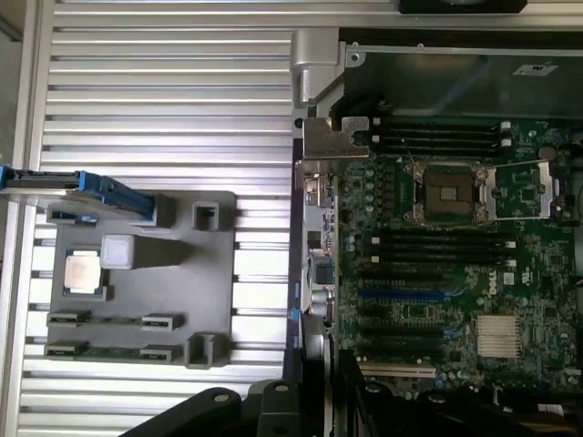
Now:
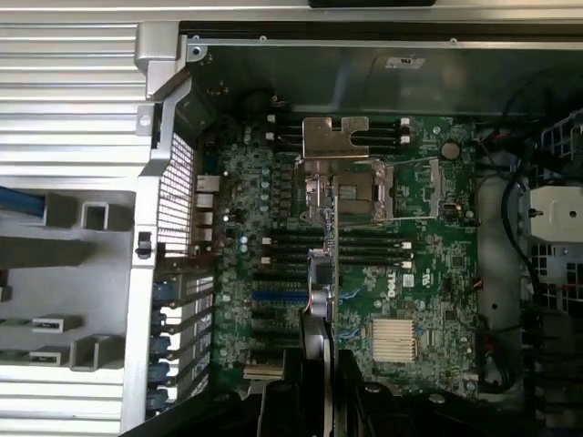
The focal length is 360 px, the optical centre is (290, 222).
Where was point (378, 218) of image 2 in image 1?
[479, 218]
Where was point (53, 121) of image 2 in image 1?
[149, 122]
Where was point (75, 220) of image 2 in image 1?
[175, 220]
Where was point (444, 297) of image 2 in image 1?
[544, 294]
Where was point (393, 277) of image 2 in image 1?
[493, 275]
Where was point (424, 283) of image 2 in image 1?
[524, 281]
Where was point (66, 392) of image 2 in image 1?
[170, 390]
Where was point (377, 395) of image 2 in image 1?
on the gripper
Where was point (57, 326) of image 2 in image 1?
[166, 324]
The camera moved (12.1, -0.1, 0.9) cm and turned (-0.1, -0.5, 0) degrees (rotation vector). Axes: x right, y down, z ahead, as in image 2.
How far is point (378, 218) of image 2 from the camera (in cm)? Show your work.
Same point in image 1: (479, 218)
Lens distortion: small
With the camera's turn undone = (479, 218) rotated by (0.1, 0.5, 0) degrees = (483, 217)
Disparity in x = 483 − 378 = 105 px
Pixels from centre = 483 − 290 = 193 px
Depth = (focal length × move right − pixels from centre × move ahead) ÷ disparity = (360 × 12.1 − 193 × 0.9) ÷ 105 = (4356 − 173.7) ÷ 105 = 4182.3 ÷ 105 = 39.8 cm
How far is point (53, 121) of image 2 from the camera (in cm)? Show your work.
Same point in image 1: (149, 122)
Lens distortion: small
With the camera's turn undone = (149, 122) rotated by (0.1, 0.5, 0) degrees = (153, 122)
Disparity in x = 153 − 53 = 100 px
Pixels from centre = 153 − 290 = -137 px
Depth = (focal length × move right − pixels from centre × move ahead) ÷ disparity = (360 × 12.1 − (-137) × 0.9) ÷ 100 = (4356 − (-123.3)) ÷ 100 = 4479.3 ÷ 100 = 44.8 cm
